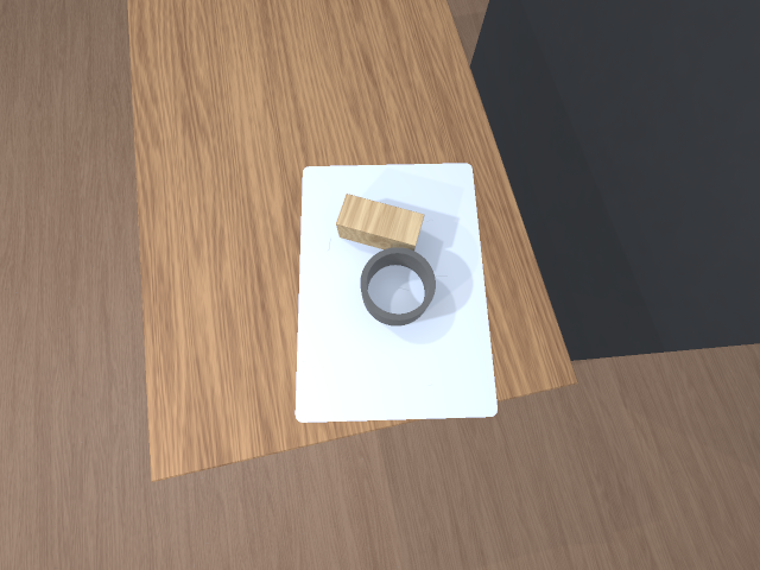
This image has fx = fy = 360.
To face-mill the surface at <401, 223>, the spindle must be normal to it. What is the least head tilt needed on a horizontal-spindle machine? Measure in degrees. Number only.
90
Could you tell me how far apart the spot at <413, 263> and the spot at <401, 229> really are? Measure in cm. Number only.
4
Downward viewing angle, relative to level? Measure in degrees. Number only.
75
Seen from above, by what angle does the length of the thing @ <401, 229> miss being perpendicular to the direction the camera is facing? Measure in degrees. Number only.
16
